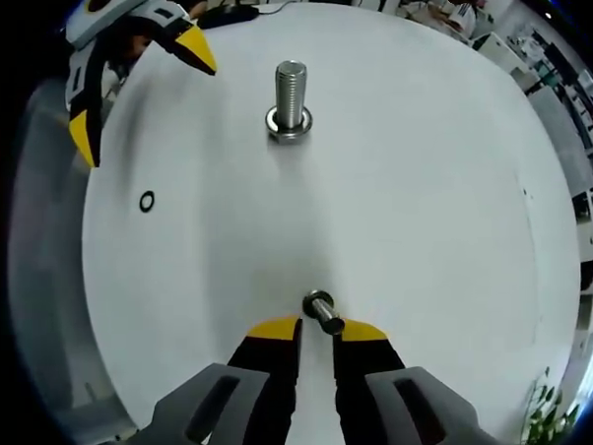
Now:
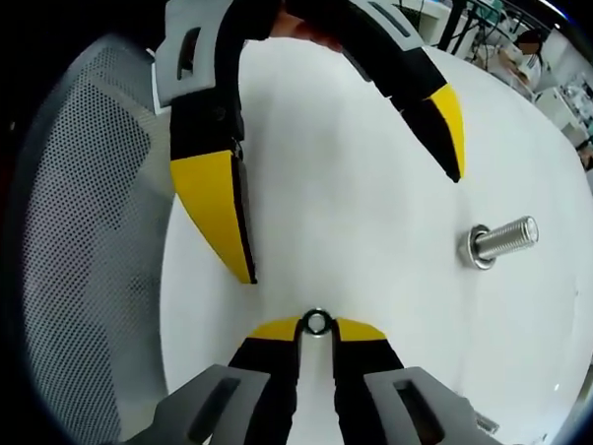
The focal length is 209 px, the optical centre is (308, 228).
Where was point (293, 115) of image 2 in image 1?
[157, 90]
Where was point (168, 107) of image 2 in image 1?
[70, 104]
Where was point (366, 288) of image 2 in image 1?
[184, 177]
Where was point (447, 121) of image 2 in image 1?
[188, 47]
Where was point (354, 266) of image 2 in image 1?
[176, 165]
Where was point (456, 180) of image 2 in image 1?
[211, 73]
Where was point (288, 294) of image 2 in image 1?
[139, 197]
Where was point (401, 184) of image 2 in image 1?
[219, 103]
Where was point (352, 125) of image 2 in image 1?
[193, 81]
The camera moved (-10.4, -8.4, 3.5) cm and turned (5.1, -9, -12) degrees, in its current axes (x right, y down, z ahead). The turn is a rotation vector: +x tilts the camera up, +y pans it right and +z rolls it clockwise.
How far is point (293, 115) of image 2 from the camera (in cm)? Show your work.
Same point in image 1: (157, 90)
Lens distortion: too large to triangulate
Depth ≈ 16.6 cm
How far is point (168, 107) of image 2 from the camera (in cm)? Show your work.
Same point in image 1: (70, 104)
Lens distortion: too large to triangulate
Depth ≈ 4.9 cm
